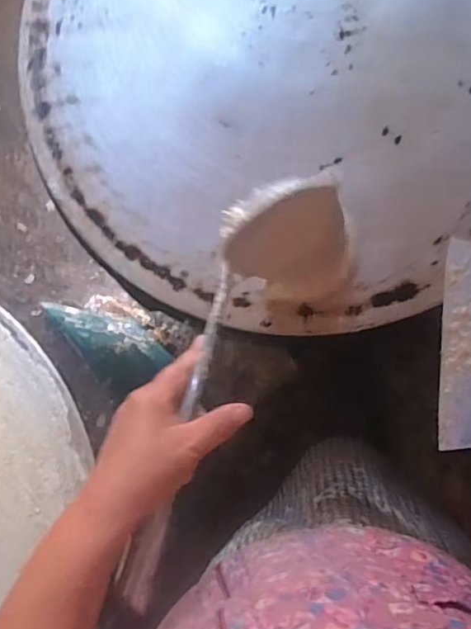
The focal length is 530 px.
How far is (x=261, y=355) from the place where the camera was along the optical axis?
3.695ft

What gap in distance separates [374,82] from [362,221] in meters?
0.148

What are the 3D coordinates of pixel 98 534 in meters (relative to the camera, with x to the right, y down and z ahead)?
(-0.076, 0.128, 0.328)

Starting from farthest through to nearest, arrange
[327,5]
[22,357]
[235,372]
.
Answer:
1. [235,372]
2. [22,357]
3. [327,5]

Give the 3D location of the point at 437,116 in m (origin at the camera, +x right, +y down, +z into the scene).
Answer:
(0.210, -0.204, 0.519)

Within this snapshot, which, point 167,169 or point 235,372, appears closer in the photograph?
point 167,169

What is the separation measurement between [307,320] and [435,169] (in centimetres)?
20.3

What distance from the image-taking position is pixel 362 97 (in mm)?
535

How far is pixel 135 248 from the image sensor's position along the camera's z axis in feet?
1.929

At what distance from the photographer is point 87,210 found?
0.604 m

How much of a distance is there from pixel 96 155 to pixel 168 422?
0.354 metres

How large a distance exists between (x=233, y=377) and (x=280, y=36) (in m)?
0.731

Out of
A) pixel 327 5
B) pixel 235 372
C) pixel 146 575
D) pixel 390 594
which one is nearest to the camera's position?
pixel 390 594

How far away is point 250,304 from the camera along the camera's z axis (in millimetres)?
556

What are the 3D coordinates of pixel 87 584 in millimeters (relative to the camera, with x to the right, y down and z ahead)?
(-81, 152, 319)

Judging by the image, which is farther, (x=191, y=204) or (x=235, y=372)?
(x=235, y=372)

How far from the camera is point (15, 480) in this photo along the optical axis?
1.994 ft

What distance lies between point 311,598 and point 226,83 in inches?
19.36

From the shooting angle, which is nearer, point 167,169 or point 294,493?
point 167,169

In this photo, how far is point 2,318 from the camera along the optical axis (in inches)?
24.94

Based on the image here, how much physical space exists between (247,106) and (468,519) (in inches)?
42.71

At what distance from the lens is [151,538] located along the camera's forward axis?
36.3 cm

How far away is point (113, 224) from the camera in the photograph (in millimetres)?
594
